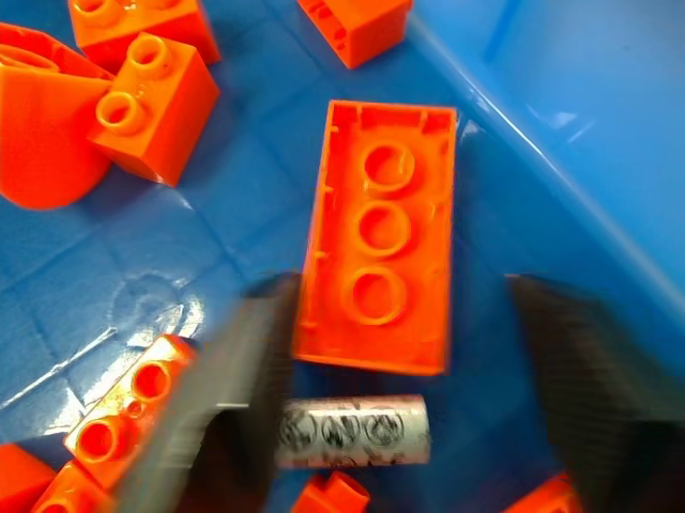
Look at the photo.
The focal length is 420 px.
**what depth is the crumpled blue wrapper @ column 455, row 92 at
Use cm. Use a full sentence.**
I don't see a crumpled blue wrapper.

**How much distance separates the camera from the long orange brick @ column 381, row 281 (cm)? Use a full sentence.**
Seen from the camera, the long orange brick @ column 381, row 281 lies at a depth of 9.5 cm.

